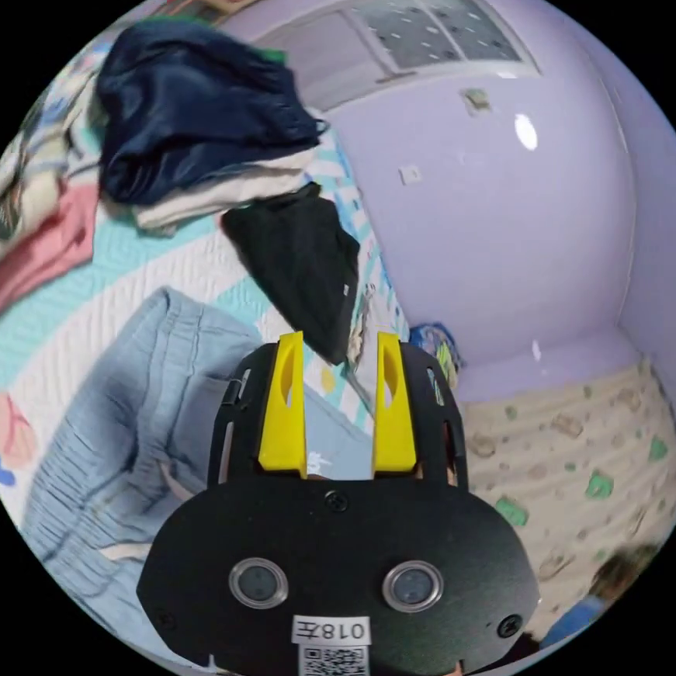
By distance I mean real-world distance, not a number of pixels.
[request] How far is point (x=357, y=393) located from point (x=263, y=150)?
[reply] approximately 21.8 in
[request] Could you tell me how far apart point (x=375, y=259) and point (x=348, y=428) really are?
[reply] approximately 33.8 in
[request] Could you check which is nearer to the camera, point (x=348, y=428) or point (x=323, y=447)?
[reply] point (x=323, y=447)
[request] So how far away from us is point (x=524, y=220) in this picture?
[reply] approximately 35.9 in
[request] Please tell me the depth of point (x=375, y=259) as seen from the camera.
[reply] approximately 41.8 in
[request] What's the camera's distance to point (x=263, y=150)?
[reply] approximately 8.9 in
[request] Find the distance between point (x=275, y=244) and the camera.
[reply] approximately 11.9 in
